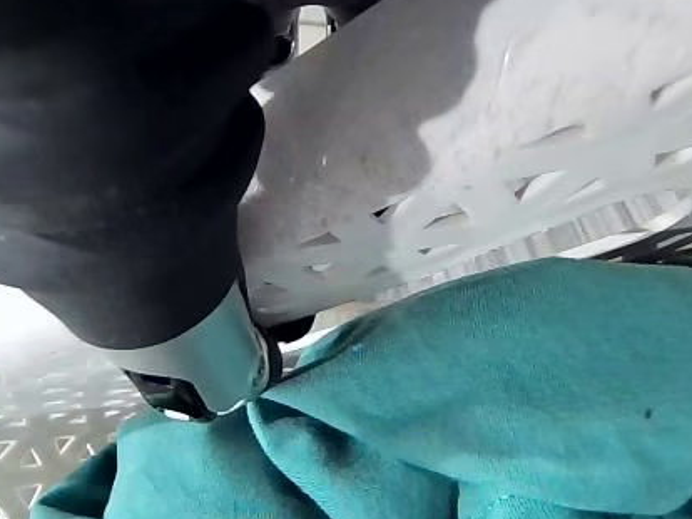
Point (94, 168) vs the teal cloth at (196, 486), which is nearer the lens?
Point (94, 168), I think.
